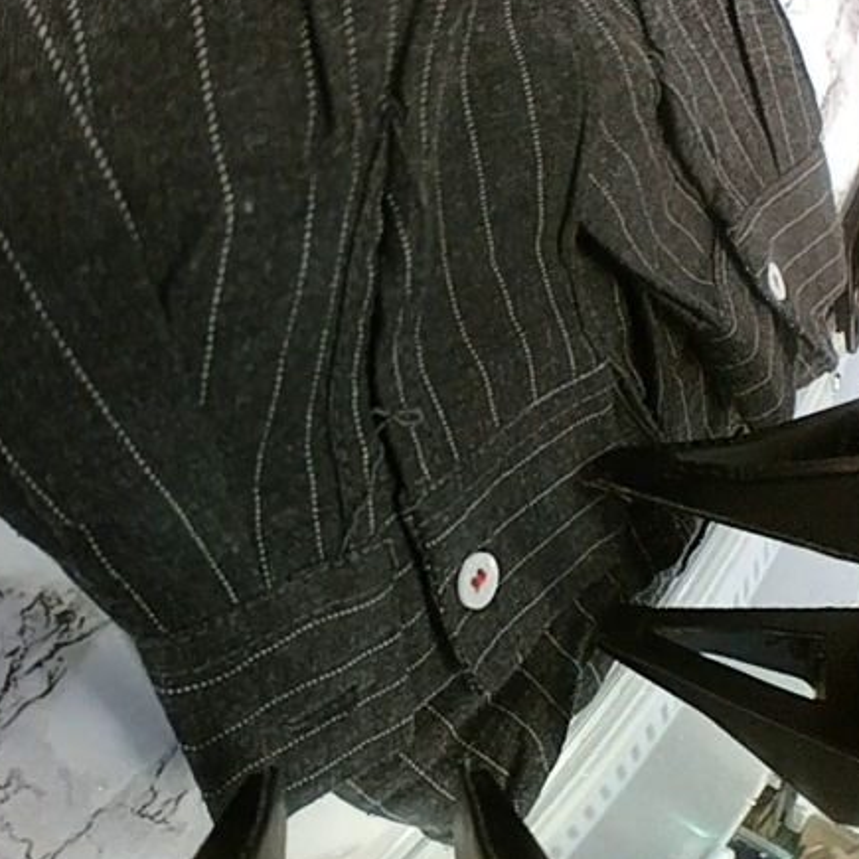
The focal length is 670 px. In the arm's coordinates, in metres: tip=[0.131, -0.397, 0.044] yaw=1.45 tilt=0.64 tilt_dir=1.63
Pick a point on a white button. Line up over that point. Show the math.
White button: pixel (480, 571)
Going straight down, the gripper lands at: (307, 740)
Offset right in the picture ≈ 0.041 m
Offset up in the picture ≈ 0.018 m
Picture right, in the arm's axes = (cos(yaw), sin(yaw)) = (cos(1.45), sin(1.45)) = (0.121, 0.993)
Picture up, in the arm's axes = (-sin(yaw), cos(yaw)) = (-0.993, 0.121)
Move = offset right × picture right + offset up × picture up = 0.041 × (0.121, 0.993) + 0.018 × (-0.993, 0.121) = (-0.013, 0.043) m
Target = tip + move = (0.131, -0.397) + (-0.013, 0.043) = (0.118, -0.354) m
Distance to move = √((-0.013)² + 0.043²) = 0.045 m
Lined up to begin with (within 0.02 m)? 0.045 ≥ 0.02, so no
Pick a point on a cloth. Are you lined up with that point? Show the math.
Cloth: pixel (269, 283)
Going straight down, the gripper lands at: (307, 740)
Offset right in the picture ≈ -0.007 m
Offset up in the picture ≈ 0.075 m
Picture right, in the arm's axes = (cos(yaw), sin(yaw)) = (cos(1.45), sin(1.45)) = (0.121, 0.993)
Picture up, in the arm's axes = (-sin(yaw), cos(yaw)) = (-0.993, 0.121)
Move = offset right × picture right + offset up × picture up = -0.007 × (0.121, 0.993) + 0.075 × (-0.993, 0.121) = (-0.075, 0.002) m
Target = tip + move = (0.131, -0.397) + (-0.075, 0.002) = (0.056, -0.395) m
Distance to move = √((-0.075)² + 0.002²) = 0.075 m
Lined up (within 0.02 m)? 0.075 ≥ 0.02, so no
